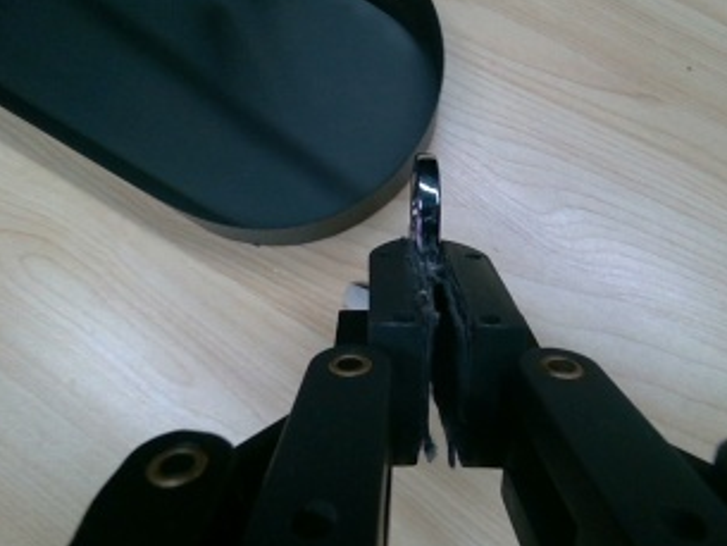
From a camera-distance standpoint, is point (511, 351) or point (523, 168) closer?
point (511, 351)

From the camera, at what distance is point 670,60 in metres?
0.25

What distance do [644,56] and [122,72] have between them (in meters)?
0.26

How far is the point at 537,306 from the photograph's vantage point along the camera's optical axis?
0.749 feet

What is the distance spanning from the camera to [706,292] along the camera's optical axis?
22.5 cm

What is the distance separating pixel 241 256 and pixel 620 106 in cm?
19.5

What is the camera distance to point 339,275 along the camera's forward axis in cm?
23.7

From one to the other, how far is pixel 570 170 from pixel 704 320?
8.9 centimetres

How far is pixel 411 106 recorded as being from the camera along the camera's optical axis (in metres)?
0.25

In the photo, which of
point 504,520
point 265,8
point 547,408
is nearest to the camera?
point 547,408

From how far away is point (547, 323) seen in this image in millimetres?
226

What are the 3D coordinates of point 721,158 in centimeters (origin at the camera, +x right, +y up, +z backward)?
(16.9, 5.4, -23.6)

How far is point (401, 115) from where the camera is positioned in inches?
9.75

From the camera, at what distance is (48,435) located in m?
0.23

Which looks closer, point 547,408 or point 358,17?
point 547,408

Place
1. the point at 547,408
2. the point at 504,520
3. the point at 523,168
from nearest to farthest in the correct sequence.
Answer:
the point at 547,408
the point at 504,520
the point at 523,168

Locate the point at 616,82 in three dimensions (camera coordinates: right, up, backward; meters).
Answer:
(0.124, 0.093, -0.246)

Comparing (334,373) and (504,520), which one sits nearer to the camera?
(334,373)

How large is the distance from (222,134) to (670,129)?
215 millimetres

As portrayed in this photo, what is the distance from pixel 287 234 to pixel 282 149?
0.168ft

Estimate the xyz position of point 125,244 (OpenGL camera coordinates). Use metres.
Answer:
(-0.112, 0.013, -0.247)

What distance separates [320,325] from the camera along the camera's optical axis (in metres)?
0.23

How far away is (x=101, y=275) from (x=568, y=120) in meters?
0.23
